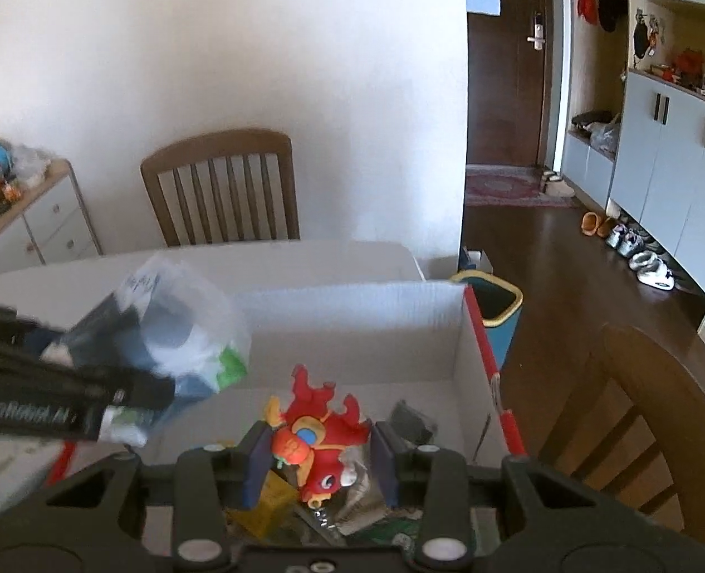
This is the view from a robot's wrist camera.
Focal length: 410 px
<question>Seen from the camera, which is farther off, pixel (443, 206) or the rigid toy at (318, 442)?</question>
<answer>pixel (443, 206)</answer>
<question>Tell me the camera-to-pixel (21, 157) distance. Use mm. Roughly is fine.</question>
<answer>998 mm</answer>
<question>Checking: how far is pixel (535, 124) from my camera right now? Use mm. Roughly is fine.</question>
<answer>2637 mm</answer>
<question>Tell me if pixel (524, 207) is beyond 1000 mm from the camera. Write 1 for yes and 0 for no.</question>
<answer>1</answer>
